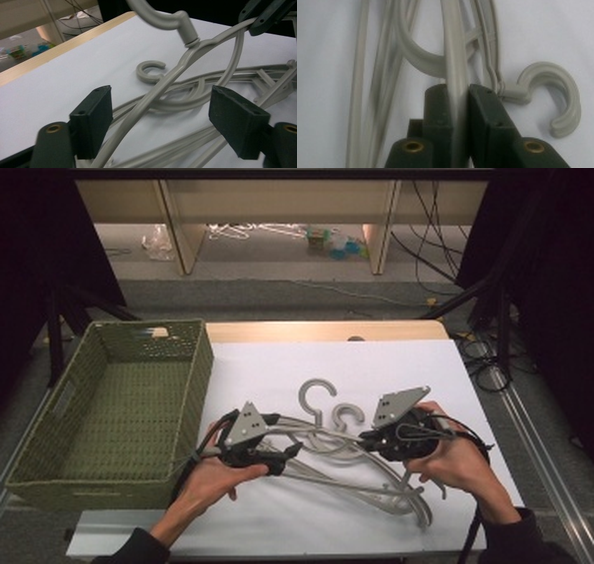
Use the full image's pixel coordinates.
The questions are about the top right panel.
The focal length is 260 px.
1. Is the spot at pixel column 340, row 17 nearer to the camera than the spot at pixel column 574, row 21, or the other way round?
spot at pixel column 340, row 17
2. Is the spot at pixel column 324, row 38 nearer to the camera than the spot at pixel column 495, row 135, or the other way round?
spot at pixel column 495, row 135
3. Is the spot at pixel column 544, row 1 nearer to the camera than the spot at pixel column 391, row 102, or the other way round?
spot at pixel column 391, row 102
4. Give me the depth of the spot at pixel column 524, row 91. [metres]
0.241
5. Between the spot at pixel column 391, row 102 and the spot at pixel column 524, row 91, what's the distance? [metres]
0.123
